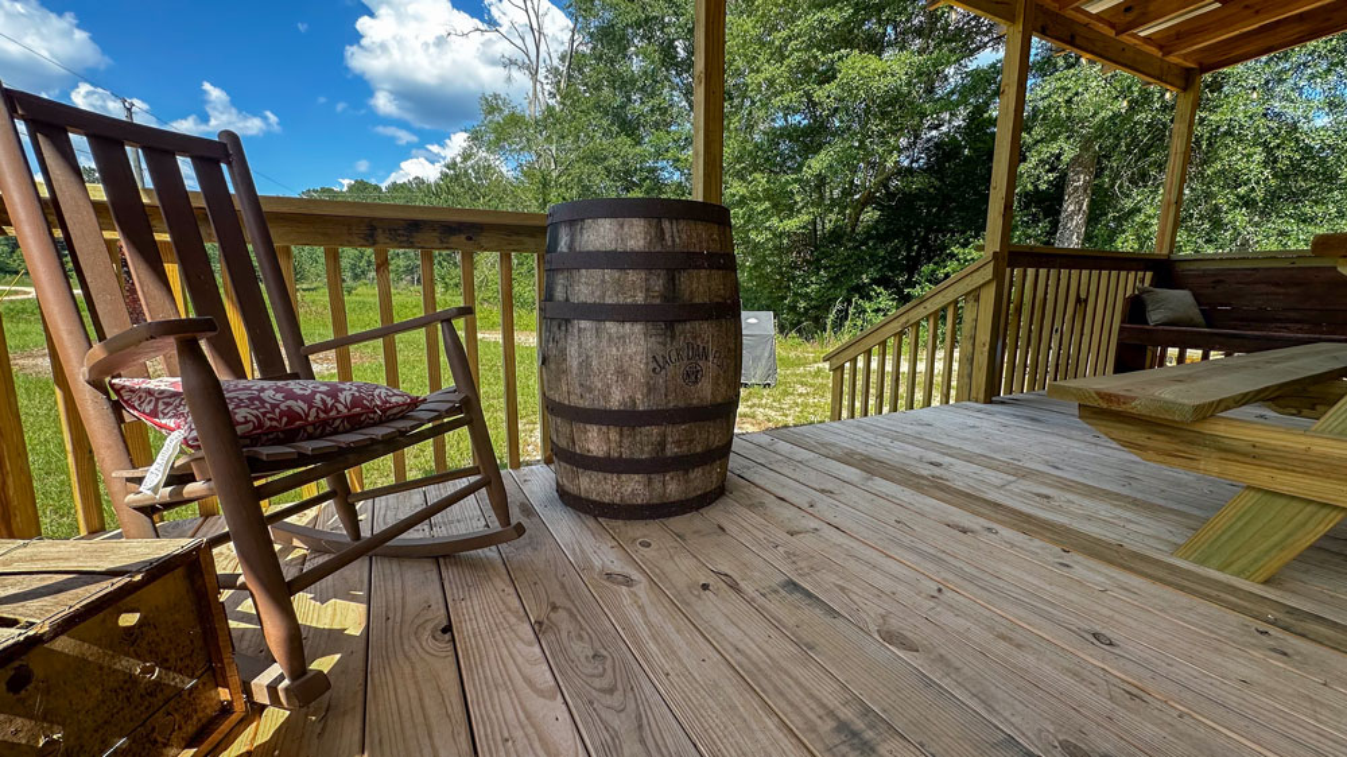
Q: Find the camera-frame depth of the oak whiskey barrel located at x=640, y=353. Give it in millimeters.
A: 1743
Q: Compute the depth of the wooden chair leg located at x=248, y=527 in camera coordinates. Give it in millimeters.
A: 1124
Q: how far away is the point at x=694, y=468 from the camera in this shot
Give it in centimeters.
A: 186.3
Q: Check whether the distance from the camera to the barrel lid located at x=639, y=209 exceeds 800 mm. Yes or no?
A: Yes.
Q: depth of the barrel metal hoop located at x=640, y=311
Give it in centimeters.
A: 172.4
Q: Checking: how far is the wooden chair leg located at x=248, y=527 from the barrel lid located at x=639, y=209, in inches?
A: 43.6
